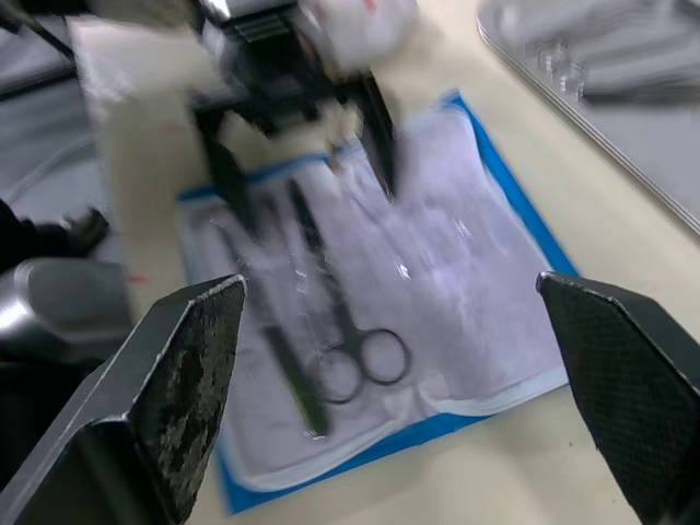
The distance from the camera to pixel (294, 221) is 26.8 cm.
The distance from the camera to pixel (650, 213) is 26.1 cm.
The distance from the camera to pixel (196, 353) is 7.0 cm.
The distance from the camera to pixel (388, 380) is 21.2 cm.
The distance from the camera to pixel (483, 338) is 22.1 cm.
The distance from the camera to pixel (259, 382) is 21.6 cm.
